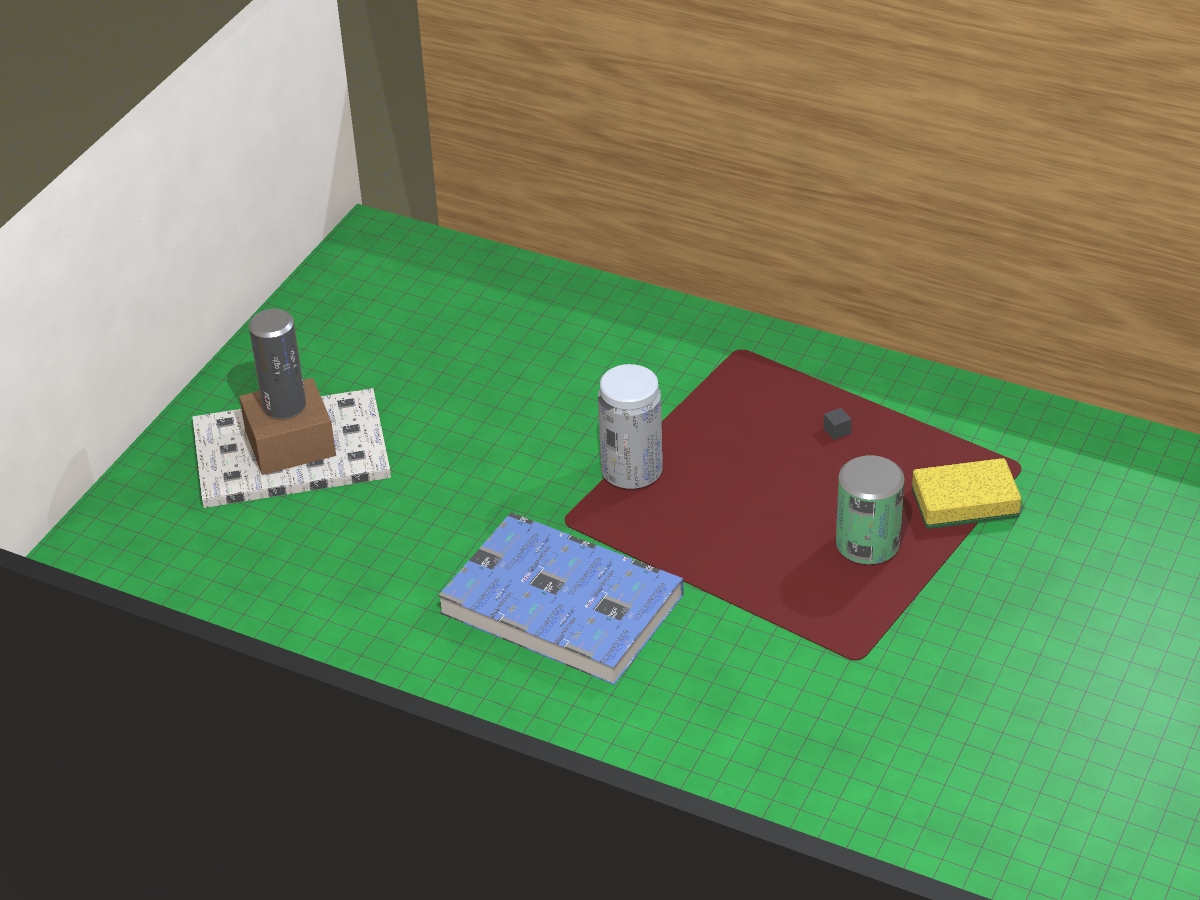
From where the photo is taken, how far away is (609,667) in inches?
102.57

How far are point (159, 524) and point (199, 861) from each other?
0.554 metres

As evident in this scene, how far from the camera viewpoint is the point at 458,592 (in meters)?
2.693

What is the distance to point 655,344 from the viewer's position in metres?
3.055

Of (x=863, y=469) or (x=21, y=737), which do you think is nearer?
(x=21, y=737)

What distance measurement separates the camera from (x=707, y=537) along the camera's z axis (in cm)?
278.3

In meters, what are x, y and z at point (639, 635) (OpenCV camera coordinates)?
(0.044, 0.206, 2.642)

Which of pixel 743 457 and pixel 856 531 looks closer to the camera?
pixel 856 531

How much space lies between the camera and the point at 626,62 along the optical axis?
3245 millimetres

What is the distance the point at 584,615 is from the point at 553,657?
5.9 cm

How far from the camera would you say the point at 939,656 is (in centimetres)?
263.3

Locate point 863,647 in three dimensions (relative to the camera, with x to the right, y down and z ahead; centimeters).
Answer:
(29.3, 22.0, 264.4)

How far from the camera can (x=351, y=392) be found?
9.785ft

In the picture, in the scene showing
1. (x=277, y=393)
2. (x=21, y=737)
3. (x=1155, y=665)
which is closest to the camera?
(x=21, y=737)

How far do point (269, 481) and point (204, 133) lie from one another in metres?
0.435

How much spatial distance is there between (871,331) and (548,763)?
1.458 metres

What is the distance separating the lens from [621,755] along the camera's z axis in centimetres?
254.2
